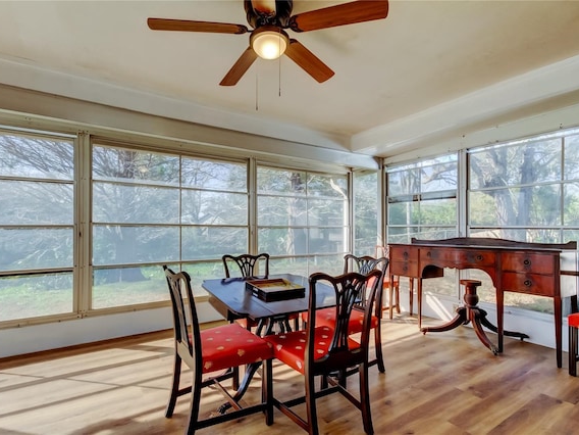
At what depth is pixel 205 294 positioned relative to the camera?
3951 mm

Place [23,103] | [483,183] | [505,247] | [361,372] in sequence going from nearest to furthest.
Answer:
[361,372], [23,103], [505,247], [483,183]

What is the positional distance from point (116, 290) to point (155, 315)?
20.1 inches

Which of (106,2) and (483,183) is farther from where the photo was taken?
(483,183)

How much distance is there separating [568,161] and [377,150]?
6.98 feet

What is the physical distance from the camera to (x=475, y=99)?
331cm

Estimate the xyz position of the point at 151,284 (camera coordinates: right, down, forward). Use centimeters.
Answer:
(-161, 78, 362)

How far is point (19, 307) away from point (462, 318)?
4474 mm

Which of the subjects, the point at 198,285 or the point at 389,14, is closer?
the point at 389,14

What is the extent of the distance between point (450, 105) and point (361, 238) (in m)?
2.40

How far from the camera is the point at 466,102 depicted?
3.39m

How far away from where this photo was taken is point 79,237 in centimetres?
320

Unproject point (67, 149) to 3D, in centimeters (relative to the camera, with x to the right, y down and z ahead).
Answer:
(-230, -70, 318)

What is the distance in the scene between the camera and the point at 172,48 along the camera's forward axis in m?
2.45

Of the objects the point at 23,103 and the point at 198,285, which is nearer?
the point at 23,103

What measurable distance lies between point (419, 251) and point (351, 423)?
2265 millimetres

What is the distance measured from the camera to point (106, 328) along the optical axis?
10.8 feet

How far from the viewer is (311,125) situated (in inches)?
171

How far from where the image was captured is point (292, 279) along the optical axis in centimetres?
285

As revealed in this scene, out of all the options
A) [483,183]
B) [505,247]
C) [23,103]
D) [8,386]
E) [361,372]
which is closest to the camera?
[361,372]

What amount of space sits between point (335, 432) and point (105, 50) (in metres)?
3.17

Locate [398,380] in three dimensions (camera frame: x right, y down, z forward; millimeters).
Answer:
(842, 1267, 2487)

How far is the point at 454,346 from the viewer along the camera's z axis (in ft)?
10.5
